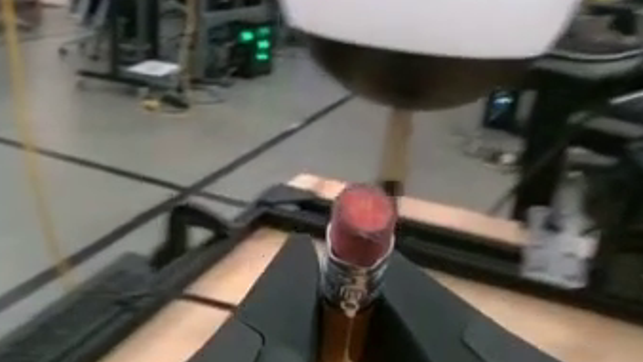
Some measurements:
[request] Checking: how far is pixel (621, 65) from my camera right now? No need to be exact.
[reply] It's 43 inches away.
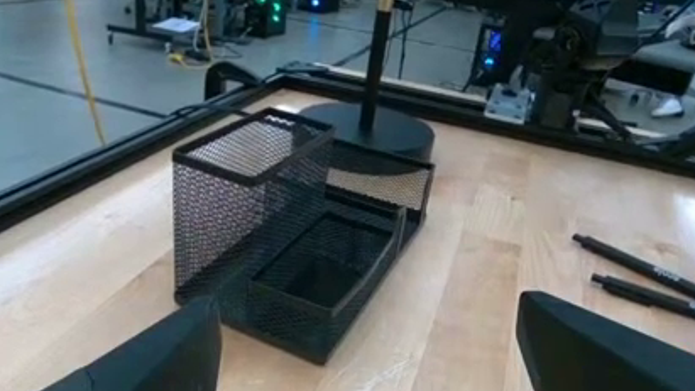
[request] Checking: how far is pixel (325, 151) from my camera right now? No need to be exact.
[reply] It's 14 inches away.
